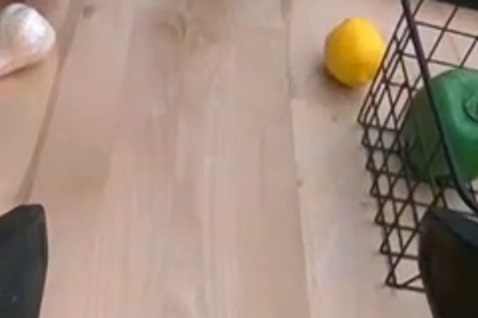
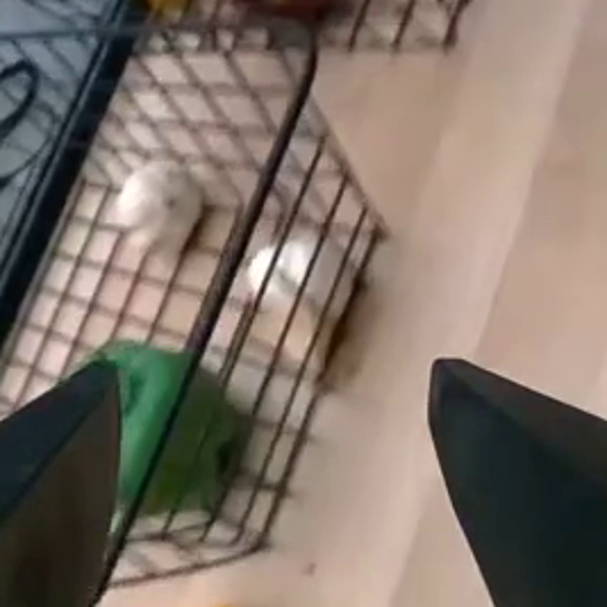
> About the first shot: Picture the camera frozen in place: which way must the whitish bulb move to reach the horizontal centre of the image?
right
